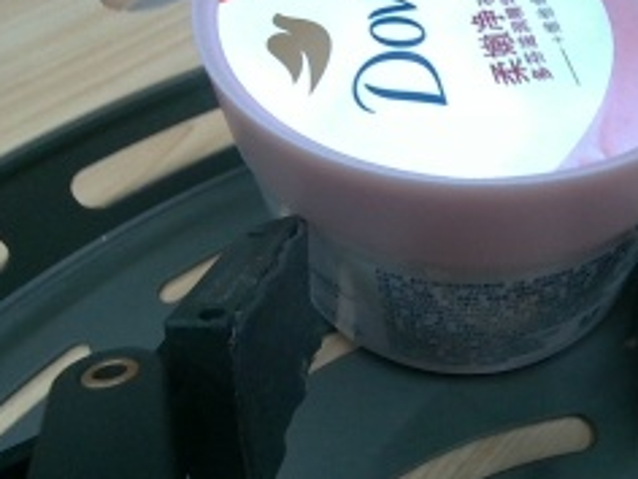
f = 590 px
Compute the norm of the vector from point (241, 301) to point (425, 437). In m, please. approx 0.071 m
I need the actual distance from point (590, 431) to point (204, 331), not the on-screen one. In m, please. About 0.091 m, straight-line.
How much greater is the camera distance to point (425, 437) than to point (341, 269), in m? 0.030 m, approximately.
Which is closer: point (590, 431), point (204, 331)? Point (204, 331) is closer to the camera.
